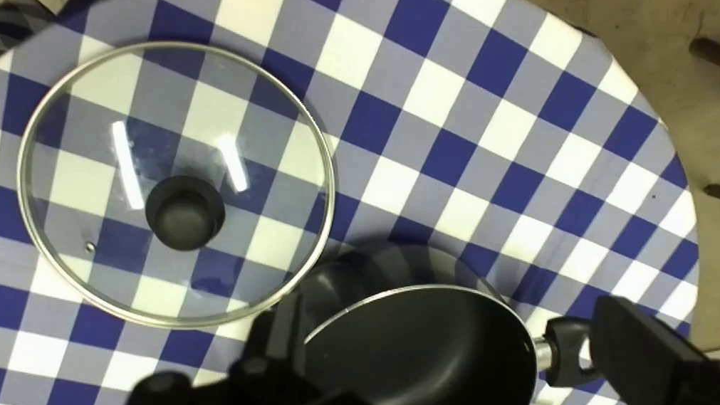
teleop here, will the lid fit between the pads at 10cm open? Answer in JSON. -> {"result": false}
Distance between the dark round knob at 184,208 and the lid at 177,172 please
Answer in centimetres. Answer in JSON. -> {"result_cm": 5.2}
